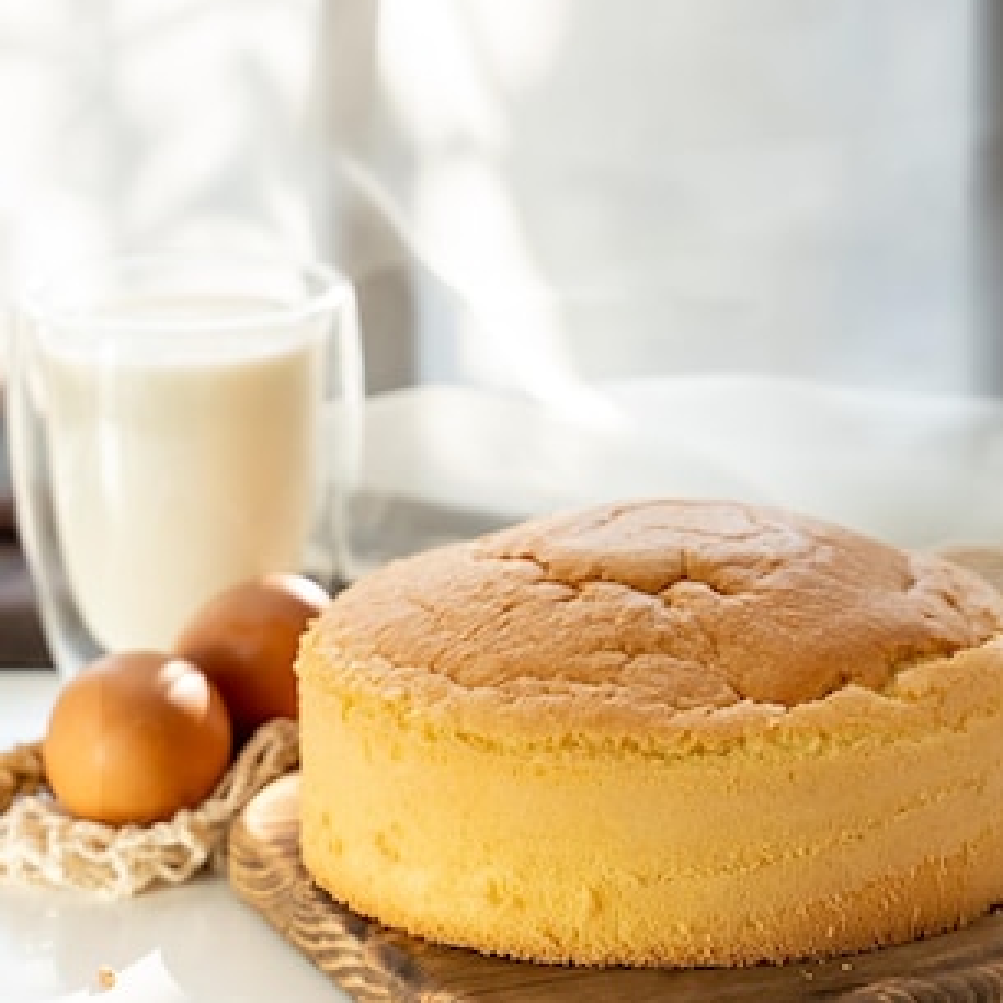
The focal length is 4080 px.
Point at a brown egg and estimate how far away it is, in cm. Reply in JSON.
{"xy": [136, 738], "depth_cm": 100.4}
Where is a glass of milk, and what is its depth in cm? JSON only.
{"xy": [179, 439], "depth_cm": 108.1}
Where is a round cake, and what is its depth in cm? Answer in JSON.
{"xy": [669, 738], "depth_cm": 89.5}
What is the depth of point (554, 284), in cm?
116.8
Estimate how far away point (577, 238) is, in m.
1.166
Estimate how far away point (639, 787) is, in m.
0.895
